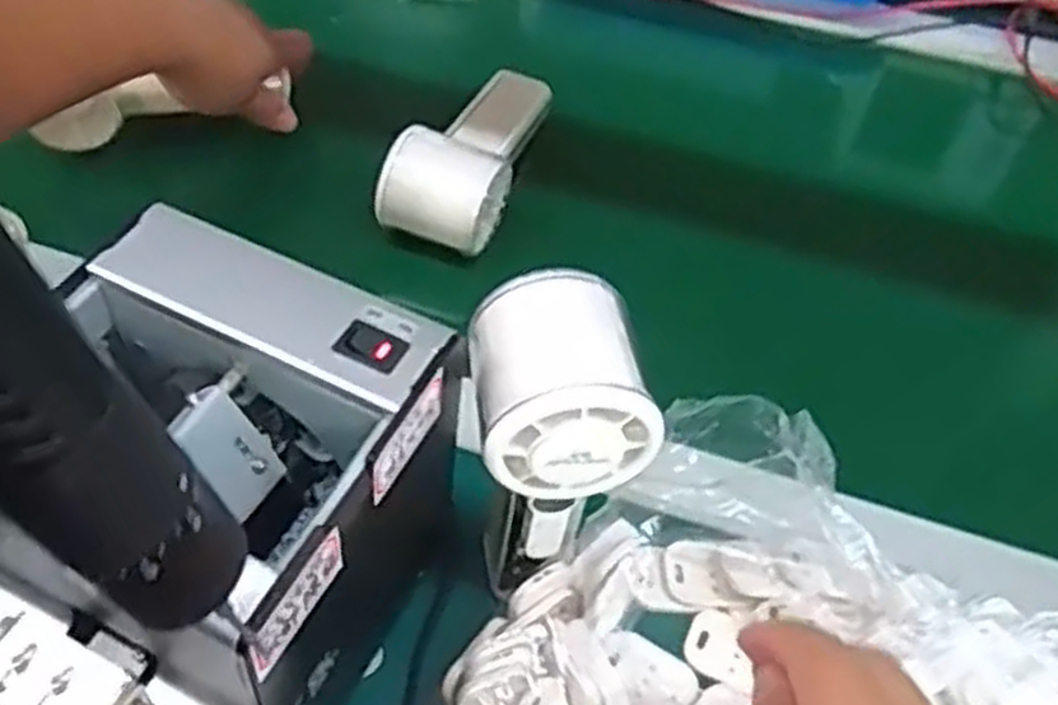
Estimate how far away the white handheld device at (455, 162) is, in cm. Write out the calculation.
Endpoints: (505, 69), (427, 246)
Physical span ≈ 10.5 cm
Span in pixels = √((505 - 427)² + (246 - 69)²) = 193 px
Focal length ≈ 1020 px
Distance = focal length · physical span / span in pixels = 1020 · 10.5 / 193 = 55.5 cm
